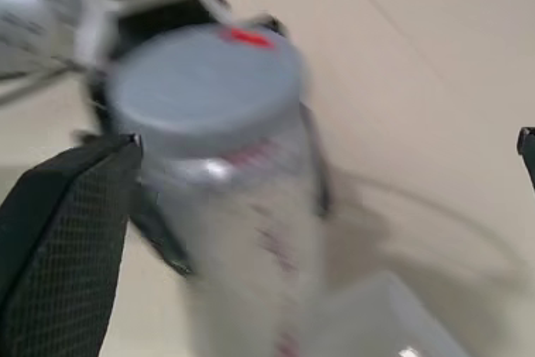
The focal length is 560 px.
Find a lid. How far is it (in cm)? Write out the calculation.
Pixel: (209, 88)
Opposite edges: (109, 98), (303, 82)
Span in pixels = √((303 − 109)² + (98 − 82)²) = 195 px
Actual span ≈ 5.1 cm
Depth = focal length × actual span ÷ span in pixels = 560 × 5.1 ÷ 195 = 14.6 cm
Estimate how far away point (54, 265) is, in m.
0.066
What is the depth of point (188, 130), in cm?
13.4
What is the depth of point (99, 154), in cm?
8.6
